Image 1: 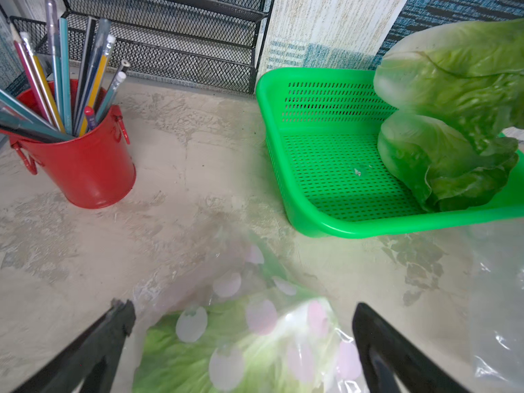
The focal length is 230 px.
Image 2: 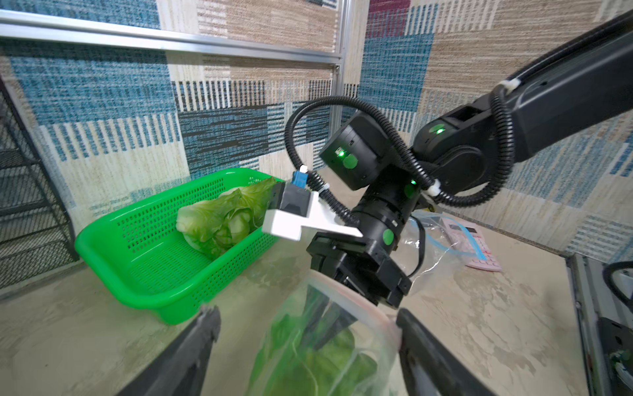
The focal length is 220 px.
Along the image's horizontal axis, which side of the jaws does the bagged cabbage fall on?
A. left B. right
A

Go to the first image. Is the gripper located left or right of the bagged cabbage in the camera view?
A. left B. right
A

